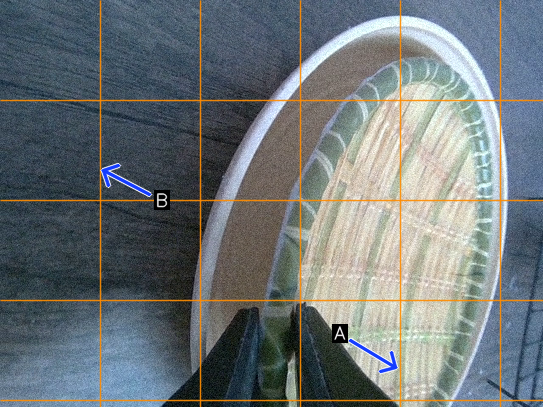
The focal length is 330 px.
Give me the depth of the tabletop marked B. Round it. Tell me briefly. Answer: Approximately 3 inches.
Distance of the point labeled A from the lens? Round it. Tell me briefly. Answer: Its depth is about 7 inches.
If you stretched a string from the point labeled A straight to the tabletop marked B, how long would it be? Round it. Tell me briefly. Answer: I get 6 inches.
